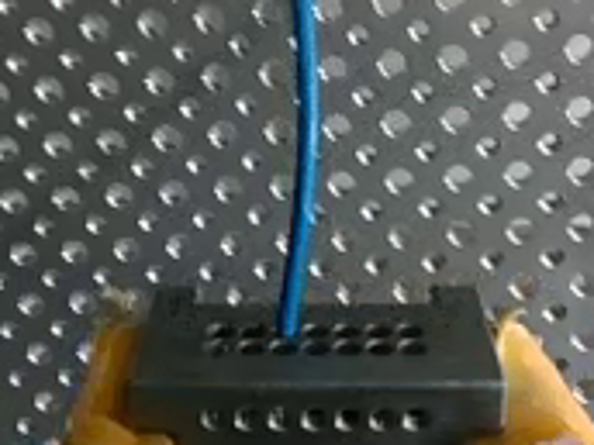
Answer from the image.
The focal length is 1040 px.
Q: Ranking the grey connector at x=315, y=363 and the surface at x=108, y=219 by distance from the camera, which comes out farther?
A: The surface at x=108, y=219.
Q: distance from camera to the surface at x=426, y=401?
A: About 115 millimetres.
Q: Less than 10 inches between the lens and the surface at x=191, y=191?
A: No.
